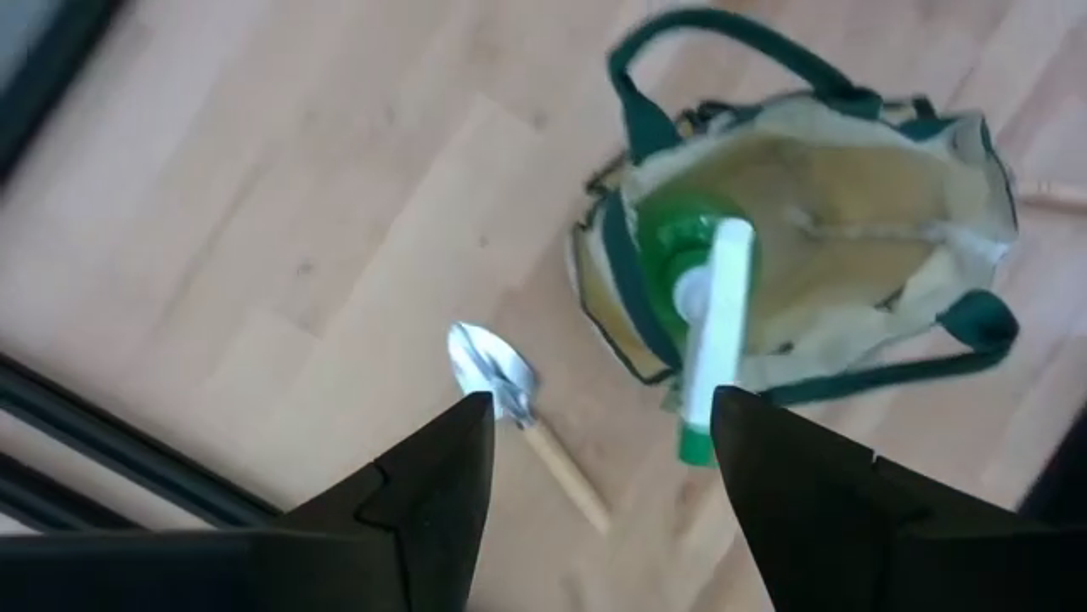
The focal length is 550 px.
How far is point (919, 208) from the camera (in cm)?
26.4
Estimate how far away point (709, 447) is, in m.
0.205
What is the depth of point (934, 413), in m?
0.417
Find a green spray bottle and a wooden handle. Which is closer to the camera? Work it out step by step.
Green spray bottle: at (697, 230), depth ≈ 24.0 cm
Wooden handle: at (580, 490), depth ≈ 38.6 cm
Compare the depths: 24.0 < 38.6
Closer to the camera: green spray bottle
